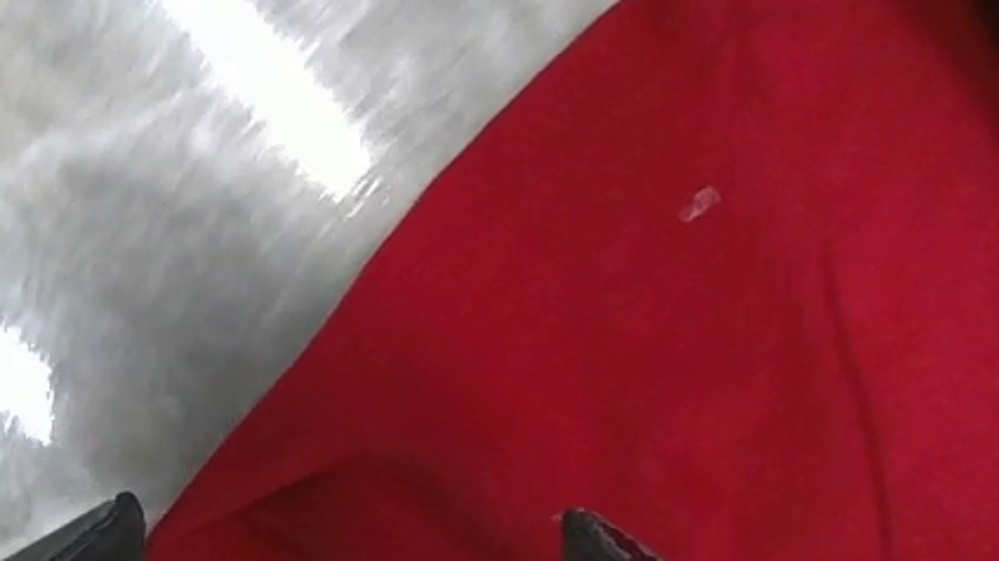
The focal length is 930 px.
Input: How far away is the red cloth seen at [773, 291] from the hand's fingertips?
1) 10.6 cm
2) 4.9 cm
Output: 1)
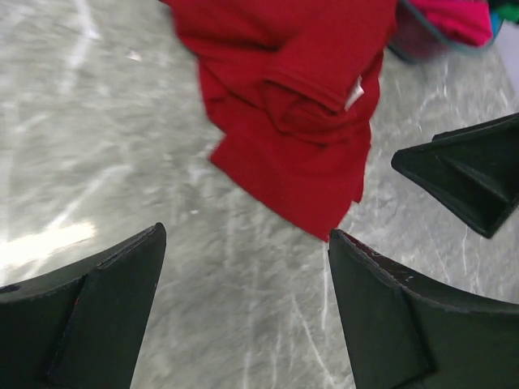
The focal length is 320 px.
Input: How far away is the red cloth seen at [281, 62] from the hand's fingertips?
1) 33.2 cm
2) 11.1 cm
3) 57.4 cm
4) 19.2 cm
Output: 4)
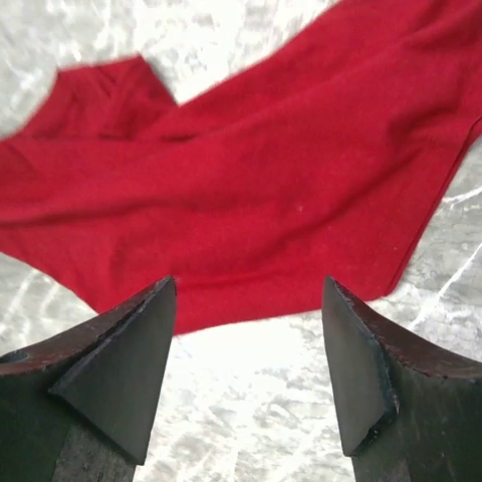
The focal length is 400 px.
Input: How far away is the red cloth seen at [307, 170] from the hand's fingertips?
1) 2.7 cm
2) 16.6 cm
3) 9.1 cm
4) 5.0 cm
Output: 2)
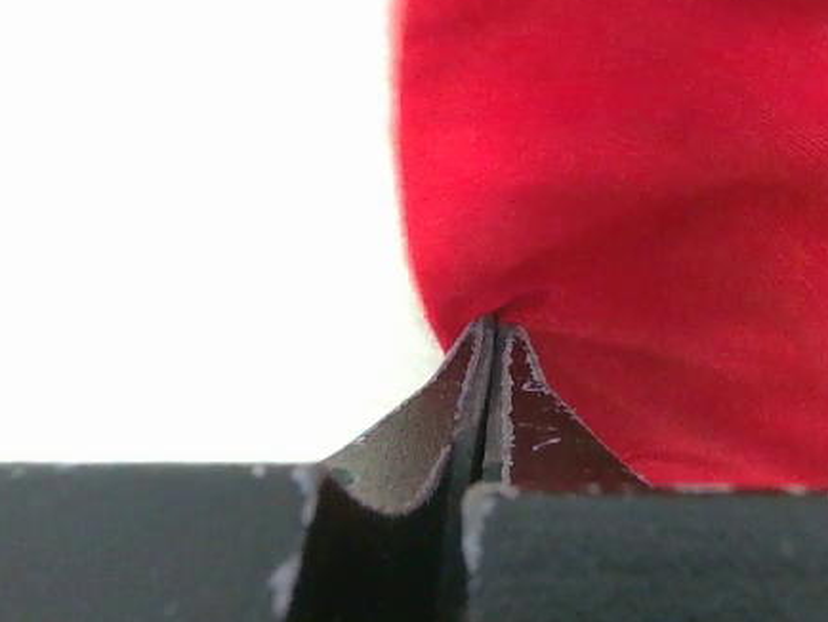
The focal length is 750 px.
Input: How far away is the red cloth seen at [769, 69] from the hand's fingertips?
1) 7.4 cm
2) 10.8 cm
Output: 1)
